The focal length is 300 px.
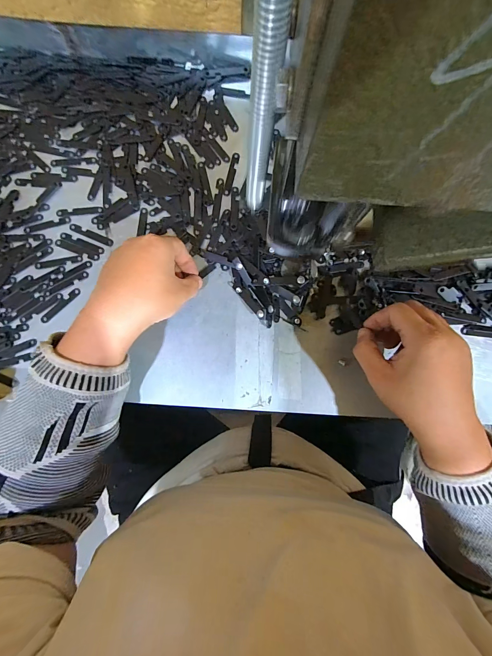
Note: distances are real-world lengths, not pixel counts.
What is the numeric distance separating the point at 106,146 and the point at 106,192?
0.055 m

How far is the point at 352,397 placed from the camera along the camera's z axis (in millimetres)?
322

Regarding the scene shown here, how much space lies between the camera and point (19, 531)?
0.232m

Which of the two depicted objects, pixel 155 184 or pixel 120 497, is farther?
pixel 120 497

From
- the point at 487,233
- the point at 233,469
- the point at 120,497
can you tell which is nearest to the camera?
the point at 487,233

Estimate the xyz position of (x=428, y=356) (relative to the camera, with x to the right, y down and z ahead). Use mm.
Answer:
(141, 22, 231)

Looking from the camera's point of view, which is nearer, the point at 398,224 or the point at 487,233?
the point at 487,233

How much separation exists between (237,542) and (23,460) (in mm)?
181

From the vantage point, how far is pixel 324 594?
0.210 meters

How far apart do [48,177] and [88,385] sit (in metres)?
0.264

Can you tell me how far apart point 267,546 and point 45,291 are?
0.337 metres

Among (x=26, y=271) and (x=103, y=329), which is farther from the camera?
(x=26, y=271)

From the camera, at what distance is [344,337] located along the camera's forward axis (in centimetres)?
33.4

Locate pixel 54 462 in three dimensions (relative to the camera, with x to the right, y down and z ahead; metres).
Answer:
(-0.154, 0.109, 0.243)

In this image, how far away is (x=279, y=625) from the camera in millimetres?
193

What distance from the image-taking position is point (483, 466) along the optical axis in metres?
0.235

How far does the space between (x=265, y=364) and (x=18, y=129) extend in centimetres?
39.1

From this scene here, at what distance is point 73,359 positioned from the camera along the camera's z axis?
0.767 feet

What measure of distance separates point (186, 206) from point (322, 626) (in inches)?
15.09

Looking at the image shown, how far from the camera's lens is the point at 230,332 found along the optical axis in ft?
1.089

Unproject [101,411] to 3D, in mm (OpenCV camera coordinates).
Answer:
(-124, 72, 261)

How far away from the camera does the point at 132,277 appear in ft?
0.821

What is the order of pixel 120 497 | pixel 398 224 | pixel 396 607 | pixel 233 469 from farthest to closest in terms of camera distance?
pixel 120 497 → pixel 233 469 → pixel 396 607 → pixel 398 224
